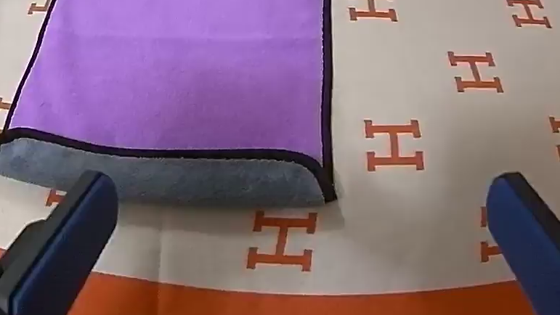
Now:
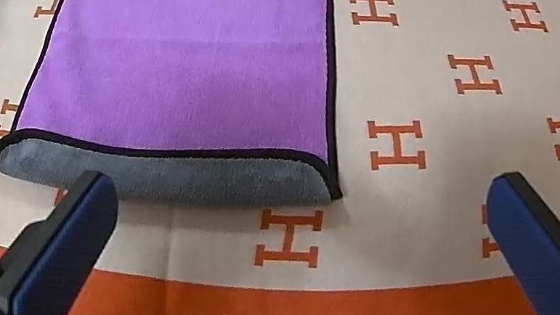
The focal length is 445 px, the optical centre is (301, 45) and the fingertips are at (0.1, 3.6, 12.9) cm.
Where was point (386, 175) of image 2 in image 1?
[383, 176]
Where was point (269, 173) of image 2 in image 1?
[260, 173]
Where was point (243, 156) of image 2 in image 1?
[235, 156]
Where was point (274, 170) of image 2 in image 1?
[266, 171]
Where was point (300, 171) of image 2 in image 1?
[293, 172]
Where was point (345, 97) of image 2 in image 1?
[341, 95]
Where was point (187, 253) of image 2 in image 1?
[178, 255]
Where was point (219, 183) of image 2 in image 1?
[208, 184]
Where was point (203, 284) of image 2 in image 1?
[195, 287]
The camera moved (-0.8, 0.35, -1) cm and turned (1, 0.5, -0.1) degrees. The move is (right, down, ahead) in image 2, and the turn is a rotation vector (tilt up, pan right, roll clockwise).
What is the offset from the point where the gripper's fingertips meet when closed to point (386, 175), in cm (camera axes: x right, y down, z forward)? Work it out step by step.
In image 1: (383, 176)
Lens distortion: small
Corrected for the turn = (383, 176) rotated by (-1, -0.5, 0.1) degrees = (379, 184)
Shift in y = 184 - 175 = 9 px, too small to triangulate
Estimated depth: about 34.3 cm
Right of the camera: about 6.8 cm
Down from the camera: about 10.5 cm
Offset = (right, down, depth) - fingertips = (6.8, 10.5, 34.3) - (0.1, 3.6, 12.9) = (6.7, 6.9, 21.4) cm
Between the fingers? no
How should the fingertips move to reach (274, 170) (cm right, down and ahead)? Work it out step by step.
In image 1: (266, 171)
Lens distortion: too large to triangulate
Estimated depth: about 32.7 cm
Right of the camera: about -2.0 cm
Down from the camera: about 9.5 cm
Offset = (right, down, depth) - fingertips = (-2.0, 9.5, 32.7) - (0.1, 3.6, 12.9) = (-2.1, 5.9, 19.8) cm
Between the fingers? no
